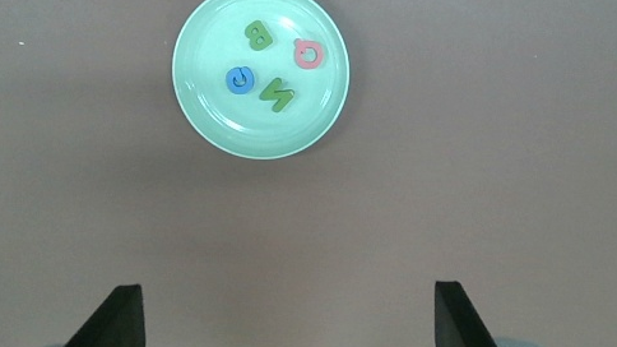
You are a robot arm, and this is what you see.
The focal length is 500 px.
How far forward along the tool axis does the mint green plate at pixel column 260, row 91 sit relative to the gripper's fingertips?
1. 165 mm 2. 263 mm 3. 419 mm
3.
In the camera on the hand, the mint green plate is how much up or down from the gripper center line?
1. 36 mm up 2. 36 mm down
1.
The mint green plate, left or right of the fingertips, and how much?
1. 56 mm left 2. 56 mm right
1.
